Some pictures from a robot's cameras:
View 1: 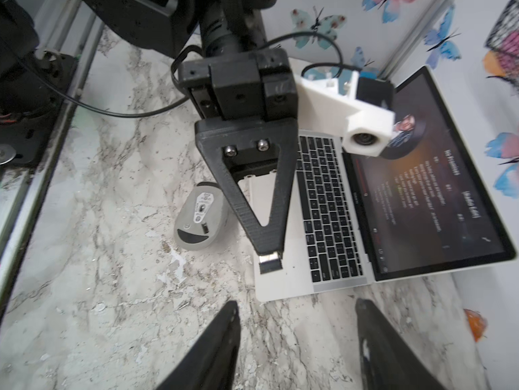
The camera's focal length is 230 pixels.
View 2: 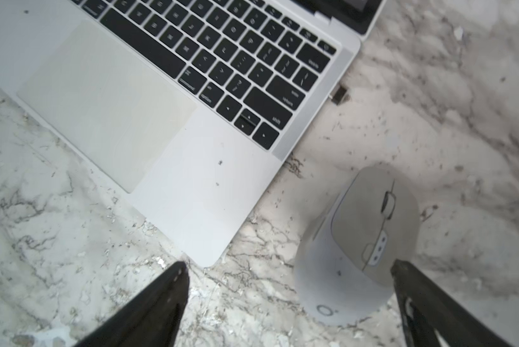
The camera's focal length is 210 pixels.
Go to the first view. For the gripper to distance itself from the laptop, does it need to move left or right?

Left.

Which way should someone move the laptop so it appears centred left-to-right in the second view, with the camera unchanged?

Right.

